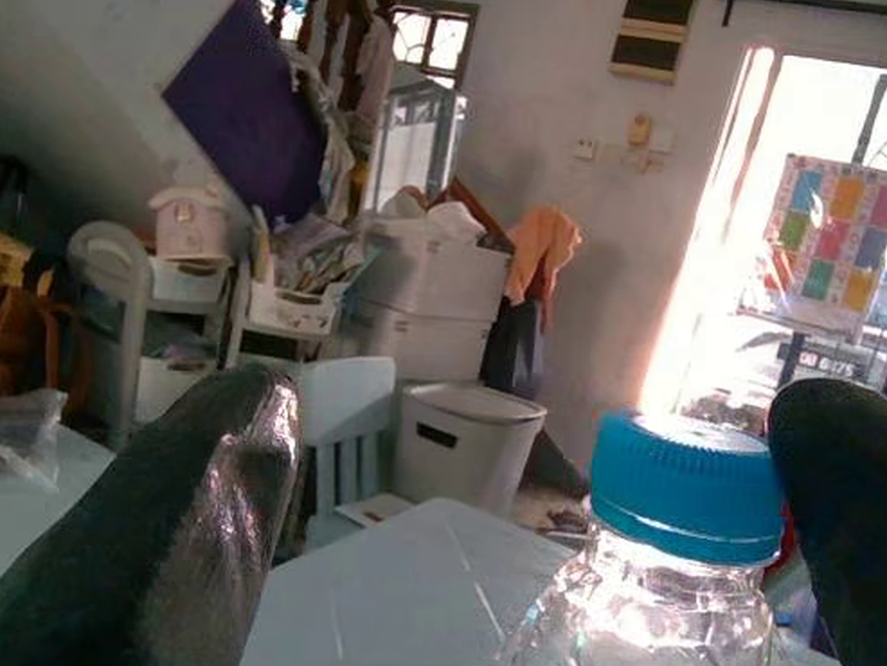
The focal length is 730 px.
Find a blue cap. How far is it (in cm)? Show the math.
Location: (682, 485)
Edges: (593, 467), (779, 509)
Size in the image = √((779 - 593)² + (509 - 467)²) = 191 px
True size ≈ 2.5 cm
Distance = focal length × true size / size in the image = 730 × 2.5 / 191 = 9.6 cm
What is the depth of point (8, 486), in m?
1.006
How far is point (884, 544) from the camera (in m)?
0.074
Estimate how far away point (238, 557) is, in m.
0.074
